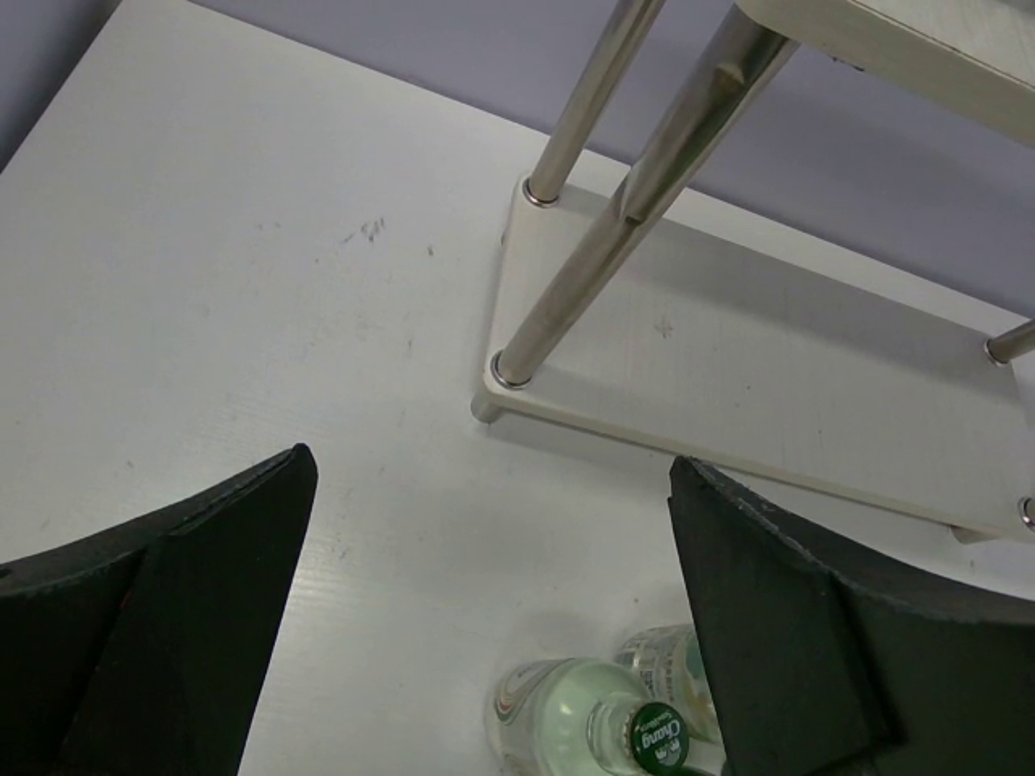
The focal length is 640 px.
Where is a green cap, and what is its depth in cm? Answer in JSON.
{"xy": [659, 736], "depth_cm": 25.5}
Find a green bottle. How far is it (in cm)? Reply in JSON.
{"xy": [566, 718], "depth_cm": 29.3}
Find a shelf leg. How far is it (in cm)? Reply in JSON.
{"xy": [746, 52], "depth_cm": 20.2}
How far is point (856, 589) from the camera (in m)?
0.072
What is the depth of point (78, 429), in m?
0.385
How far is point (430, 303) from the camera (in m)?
0.498
